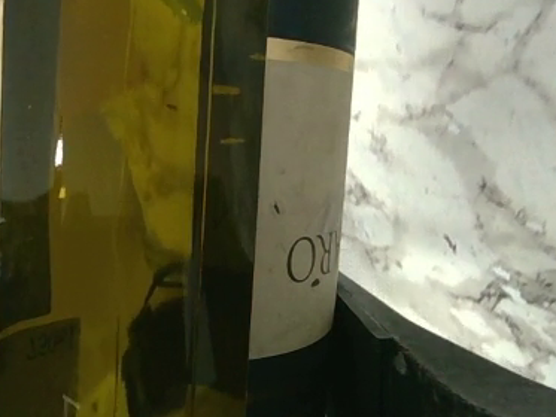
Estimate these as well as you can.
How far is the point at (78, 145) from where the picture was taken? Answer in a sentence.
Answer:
I'd say 3.5 inches.
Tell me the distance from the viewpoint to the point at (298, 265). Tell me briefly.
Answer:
Maybe 4.0 inches.
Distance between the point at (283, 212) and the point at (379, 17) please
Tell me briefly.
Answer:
approx 7.0 inches
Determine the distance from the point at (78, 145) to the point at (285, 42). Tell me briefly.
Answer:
About 1.3 inches, straight-line.
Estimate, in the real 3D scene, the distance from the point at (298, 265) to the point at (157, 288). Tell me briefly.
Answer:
Close to 0.9 inches.
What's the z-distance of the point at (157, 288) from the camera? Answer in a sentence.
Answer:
It's roughly 3.6 inches from the lens.
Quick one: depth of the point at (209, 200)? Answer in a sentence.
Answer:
I'd say 3.6 inches.
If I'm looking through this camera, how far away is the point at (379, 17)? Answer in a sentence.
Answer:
The camera is 10.1 inches from the point at (379, 17).
